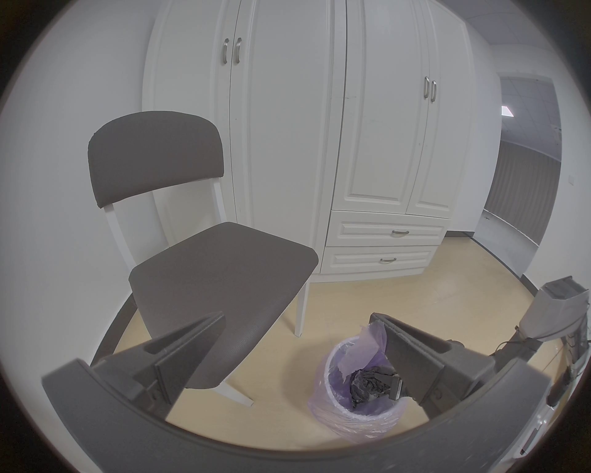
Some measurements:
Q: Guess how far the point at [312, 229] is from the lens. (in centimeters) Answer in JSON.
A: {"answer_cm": 71.0}
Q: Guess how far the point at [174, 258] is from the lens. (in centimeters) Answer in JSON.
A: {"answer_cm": 34.3}
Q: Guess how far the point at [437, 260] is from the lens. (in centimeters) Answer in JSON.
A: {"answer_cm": 111.3}
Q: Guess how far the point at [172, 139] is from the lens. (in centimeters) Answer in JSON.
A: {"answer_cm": 31.1}
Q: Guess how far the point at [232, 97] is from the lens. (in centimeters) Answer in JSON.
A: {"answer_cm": 41.6}
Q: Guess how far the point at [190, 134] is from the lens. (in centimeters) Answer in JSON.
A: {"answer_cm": 35.1}
